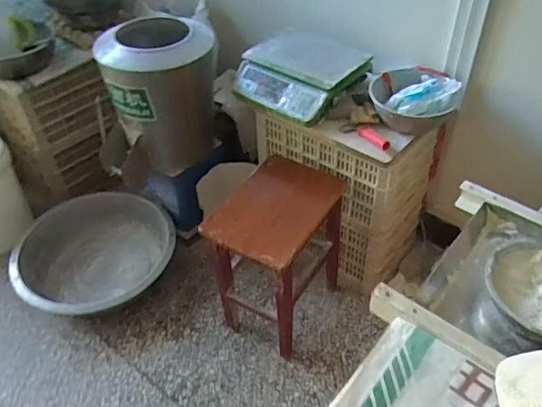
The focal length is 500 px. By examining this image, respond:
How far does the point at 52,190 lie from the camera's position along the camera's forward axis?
6.746 ft

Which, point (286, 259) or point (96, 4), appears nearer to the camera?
point (286, 259)

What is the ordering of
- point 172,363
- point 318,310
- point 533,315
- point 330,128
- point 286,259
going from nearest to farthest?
point 533,315 < point 286,259 < point 330,128 < point 172,363 < point 318,310

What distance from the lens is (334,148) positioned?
54.68 inches

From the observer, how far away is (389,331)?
0.95 meters

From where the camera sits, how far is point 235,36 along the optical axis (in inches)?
77.72

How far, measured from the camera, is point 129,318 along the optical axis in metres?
1.68

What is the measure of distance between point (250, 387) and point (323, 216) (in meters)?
0.59

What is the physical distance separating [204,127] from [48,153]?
632 millimetres

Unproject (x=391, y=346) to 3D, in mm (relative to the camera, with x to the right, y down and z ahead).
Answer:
(227, 268, 924)

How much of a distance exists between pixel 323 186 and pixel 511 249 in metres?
0.51

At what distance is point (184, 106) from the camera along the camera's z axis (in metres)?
1.65

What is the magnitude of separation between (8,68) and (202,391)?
124.6 cm

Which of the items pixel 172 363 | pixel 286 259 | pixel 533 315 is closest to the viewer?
pixel 533 315

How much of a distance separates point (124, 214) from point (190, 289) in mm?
447

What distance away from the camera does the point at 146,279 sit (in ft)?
5.85

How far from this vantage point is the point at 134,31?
1.50 m

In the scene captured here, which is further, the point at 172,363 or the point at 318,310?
the point at 318,310

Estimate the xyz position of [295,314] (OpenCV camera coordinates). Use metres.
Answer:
(0.089, 0.388, 1.746)

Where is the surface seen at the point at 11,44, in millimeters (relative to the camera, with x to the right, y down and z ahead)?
(-847, -520, 1672)

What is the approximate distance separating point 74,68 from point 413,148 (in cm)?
119.0

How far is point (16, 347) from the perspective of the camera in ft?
5.51

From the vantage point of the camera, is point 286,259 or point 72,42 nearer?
point 286,259
